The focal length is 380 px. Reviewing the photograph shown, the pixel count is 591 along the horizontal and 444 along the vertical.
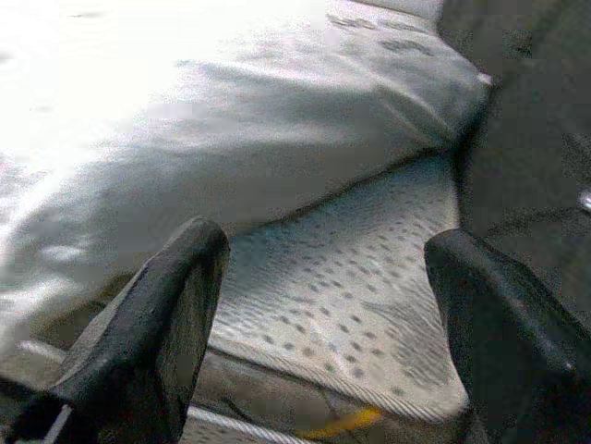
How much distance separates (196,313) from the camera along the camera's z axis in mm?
77

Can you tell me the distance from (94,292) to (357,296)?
0.217 meters

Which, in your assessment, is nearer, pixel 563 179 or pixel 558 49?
pixel 563 179

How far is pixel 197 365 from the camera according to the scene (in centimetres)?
8.3

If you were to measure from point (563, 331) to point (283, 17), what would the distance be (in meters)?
0.407

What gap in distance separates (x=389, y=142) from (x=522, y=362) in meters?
0.369

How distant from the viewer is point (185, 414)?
77 mm

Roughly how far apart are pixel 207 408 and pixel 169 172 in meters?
0.192

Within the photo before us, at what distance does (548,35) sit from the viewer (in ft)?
1.229

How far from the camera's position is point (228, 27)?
0.354 metres

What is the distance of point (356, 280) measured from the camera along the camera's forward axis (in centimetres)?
36.0

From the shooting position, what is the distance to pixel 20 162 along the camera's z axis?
0.853 feet

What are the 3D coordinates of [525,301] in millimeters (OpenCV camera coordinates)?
(40, 14, 66)

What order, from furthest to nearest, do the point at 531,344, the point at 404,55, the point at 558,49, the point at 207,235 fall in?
the point at 404,55, the point at 558,49, the point at 207,235, the point at 531,344

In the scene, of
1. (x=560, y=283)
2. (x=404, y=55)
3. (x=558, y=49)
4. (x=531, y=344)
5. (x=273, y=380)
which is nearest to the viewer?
(x=531, y=344)

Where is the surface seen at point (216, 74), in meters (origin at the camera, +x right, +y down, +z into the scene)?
(-0.065, -0.117, 0.307)

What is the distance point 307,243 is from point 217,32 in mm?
217

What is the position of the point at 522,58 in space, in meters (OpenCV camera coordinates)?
(0.253, -0.179, 0.421)

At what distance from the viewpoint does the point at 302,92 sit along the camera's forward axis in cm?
33.3

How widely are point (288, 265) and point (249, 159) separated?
11.3 centimetres

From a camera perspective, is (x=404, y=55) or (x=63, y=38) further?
(x=404, y=55)

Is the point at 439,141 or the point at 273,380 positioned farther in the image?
the point at 439,141

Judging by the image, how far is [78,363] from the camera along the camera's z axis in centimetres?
5.6
